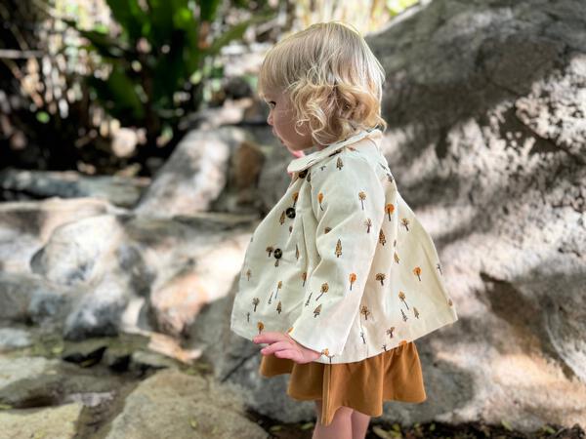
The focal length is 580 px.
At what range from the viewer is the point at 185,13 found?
4.64m

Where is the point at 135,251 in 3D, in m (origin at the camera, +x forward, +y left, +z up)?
(3.05, 0.83, -0.17)

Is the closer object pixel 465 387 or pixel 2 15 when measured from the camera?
pixel 465 387

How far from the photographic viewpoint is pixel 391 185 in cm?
151

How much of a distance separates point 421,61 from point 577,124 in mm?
782

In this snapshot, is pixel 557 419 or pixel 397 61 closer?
pixel 557 419

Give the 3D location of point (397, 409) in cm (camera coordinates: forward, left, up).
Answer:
(224, -40, -73)

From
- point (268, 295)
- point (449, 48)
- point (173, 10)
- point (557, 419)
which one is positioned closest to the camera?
point (268, 295)

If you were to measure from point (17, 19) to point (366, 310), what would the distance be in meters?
4.87

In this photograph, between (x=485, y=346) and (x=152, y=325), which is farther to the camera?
(x=152, y=325)

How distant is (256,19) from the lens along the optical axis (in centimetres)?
518

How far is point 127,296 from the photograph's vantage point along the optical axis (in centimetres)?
290

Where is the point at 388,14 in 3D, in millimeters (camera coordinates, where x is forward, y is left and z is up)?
(5148, -842, 1818)

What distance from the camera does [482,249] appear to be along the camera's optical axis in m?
2.34

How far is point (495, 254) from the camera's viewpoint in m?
2.30

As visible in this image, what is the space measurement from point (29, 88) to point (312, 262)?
4.71 meters

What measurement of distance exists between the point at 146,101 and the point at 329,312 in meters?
4.21

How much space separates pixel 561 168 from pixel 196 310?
1.71 metres

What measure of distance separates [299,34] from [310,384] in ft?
3.05

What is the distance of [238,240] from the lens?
10.3 ft

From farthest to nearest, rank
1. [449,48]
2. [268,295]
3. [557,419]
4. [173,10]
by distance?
[173,10]
[449,48]
[557,419]
[268,295]

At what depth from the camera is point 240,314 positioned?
5.35ft

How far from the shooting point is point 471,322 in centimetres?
231
